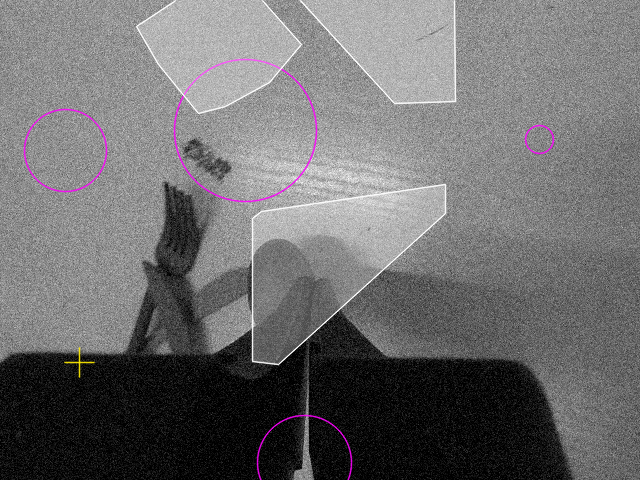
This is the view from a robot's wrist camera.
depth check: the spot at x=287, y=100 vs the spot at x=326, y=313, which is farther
spot at x=287, y=100
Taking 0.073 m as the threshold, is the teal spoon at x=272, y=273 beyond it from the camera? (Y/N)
Y
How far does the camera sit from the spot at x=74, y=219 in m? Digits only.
0.228
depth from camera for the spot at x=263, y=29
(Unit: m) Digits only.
0.174
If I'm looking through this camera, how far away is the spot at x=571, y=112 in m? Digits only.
0.136
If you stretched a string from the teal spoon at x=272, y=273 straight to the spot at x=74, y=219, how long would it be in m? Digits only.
0.143
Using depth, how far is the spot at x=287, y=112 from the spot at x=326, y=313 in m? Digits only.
0.104
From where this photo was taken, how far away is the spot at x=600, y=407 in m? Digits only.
0.143
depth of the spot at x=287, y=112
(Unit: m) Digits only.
0.174
